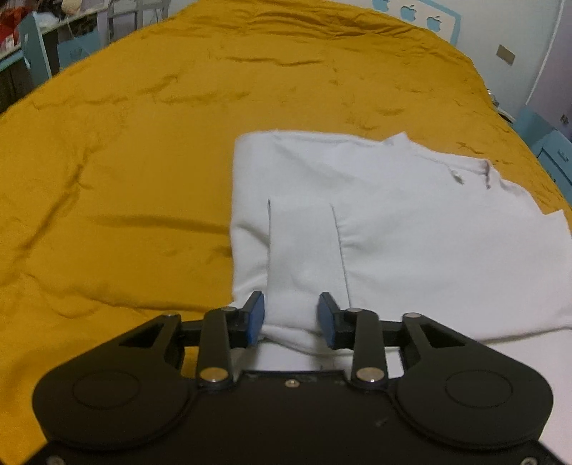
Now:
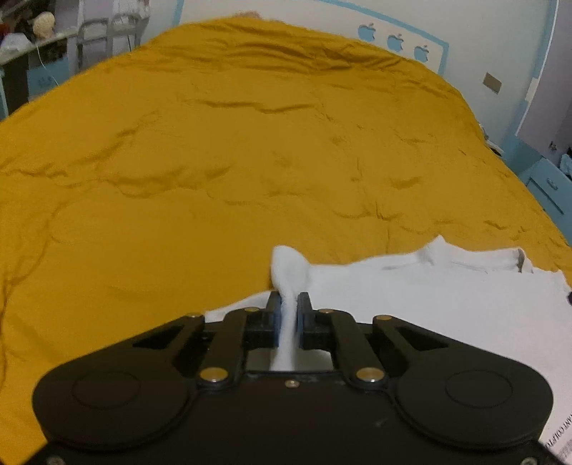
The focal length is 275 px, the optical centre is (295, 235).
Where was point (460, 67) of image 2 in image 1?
[473, 38]
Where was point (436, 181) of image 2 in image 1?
[419, 114]
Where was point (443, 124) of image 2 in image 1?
[448, 84]
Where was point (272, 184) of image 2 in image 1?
[280, 101]
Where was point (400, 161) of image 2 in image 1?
[389, 99]
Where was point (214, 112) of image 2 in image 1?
[240, 64]
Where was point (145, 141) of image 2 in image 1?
[187, 80]
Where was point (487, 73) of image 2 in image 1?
[500, 46]
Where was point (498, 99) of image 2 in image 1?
[511, 71]
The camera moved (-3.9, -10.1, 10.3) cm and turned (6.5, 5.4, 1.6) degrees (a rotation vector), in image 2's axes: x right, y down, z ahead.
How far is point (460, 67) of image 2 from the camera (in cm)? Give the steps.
Same point in image 1: (473, 38)
Lens distortion: too large to triangulate
Estimated depth ~ 115.6 cm
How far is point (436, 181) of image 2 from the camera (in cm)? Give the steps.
Same point in image 1: (419, 114)
Lens distortion: too large to triangulate
Estimated depth ~ 39.5 cm
